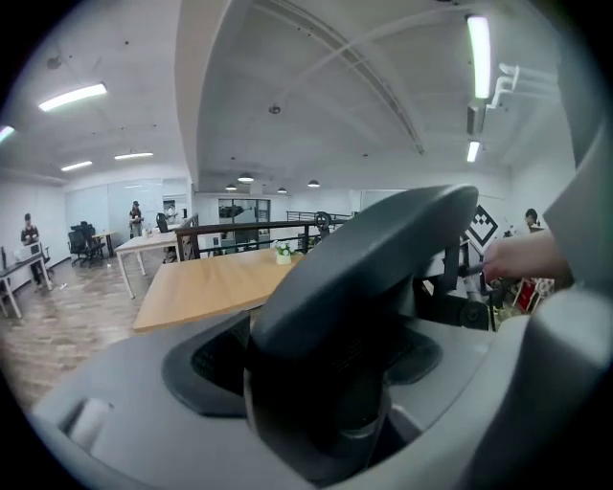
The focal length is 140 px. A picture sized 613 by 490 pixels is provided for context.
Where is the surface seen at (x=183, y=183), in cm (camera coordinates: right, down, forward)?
(-458.2, -222.1, 421.4)

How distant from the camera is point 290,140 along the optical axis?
402.7 cm

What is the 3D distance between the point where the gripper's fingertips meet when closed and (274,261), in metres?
1.123

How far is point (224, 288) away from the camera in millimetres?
737

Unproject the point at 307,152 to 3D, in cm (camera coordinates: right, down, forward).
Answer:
(5.7, -338.5, 491.8)

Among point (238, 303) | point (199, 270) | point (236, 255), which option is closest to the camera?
point (238, 303)

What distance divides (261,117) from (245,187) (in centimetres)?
464.9

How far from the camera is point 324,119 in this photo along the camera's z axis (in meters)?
2.990

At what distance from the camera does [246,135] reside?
3516 mm

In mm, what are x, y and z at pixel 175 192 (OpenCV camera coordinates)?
(-4860, -1860, 4147)

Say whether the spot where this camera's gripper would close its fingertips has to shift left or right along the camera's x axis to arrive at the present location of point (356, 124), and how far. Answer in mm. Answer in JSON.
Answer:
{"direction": "right", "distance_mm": 1325}

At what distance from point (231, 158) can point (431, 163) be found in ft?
23.528

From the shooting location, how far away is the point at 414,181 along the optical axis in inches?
166.11

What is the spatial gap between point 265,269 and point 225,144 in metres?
4.914

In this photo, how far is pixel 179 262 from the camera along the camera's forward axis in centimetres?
101.2

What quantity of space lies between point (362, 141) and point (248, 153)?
13.128 ft

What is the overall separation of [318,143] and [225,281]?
500.5 centimetres

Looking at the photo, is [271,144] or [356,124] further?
[271,144]

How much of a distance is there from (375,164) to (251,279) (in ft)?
20.061

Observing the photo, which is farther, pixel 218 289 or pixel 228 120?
pixel 228 120

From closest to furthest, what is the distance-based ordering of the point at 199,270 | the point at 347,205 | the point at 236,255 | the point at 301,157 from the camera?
the point at 199,270
the point at 236,255
the point at 301,157
the point at 347,205

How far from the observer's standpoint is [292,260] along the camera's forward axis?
125.0 centimetres

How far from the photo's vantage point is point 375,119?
8.857ft

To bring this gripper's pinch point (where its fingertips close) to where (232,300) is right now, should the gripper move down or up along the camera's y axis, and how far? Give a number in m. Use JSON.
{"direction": "down", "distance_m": 0.235}

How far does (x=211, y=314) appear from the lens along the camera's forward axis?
0.536 m

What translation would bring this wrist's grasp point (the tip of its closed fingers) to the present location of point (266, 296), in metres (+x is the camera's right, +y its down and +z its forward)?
(-0.217, 0.230, 0.613)

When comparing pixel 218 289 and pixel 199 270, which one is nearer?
pixel 218 289
